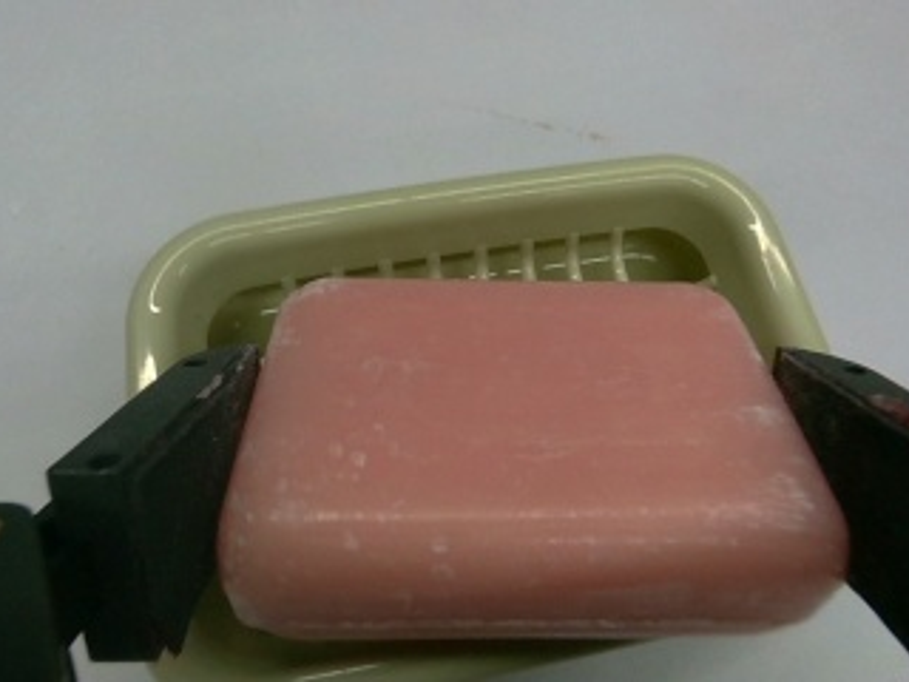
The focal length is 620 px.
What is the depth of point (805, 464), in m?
0.074
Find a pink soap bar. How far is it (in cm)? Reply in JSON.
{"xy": [529, 473], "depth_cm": 7.0}
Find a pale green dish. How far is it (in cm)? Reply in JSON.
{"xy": [640, 220], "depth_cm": 12.7}
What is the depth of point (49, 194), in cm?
15.1
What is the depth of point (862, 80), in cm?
17.7
